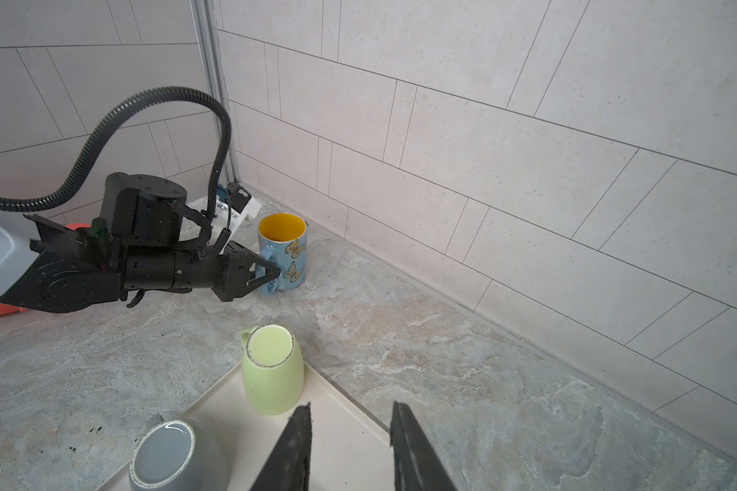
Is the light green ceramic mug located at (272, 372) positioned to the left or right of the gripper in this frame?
Left
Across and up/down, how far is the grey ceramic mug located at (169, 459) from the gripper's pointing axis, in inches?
Left by 6.4in, down by 7.0in
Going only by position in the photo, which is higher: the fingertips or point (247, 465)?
The fingertips
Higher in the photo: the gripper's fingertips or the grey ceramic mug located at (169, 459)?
The gripper's fingertips
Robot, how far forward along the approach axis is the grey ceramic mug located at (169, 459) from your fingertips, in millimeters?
About 91mm
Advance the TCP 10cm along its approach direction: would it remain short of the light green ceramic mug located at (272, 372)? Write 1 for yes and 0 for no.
1
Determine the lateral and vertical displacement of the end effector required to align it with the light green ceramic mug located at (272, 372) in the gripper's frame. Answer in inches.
Left by 3.4in, down by 6.5in
